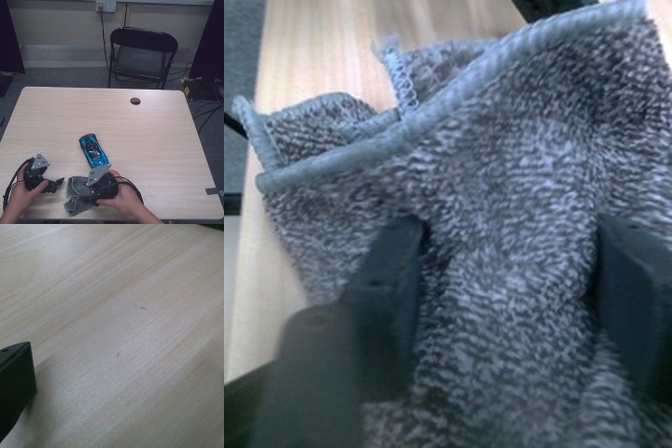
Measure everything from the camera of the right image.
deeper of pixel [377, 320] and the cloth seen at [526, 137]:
The cloth seen at [526, 137]
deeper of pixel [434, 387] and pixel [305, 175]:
Pixel [305, 175]
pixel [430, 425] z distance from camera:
8.2 centimeters
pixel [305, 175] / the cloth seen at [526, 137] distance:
5.5 centimeters
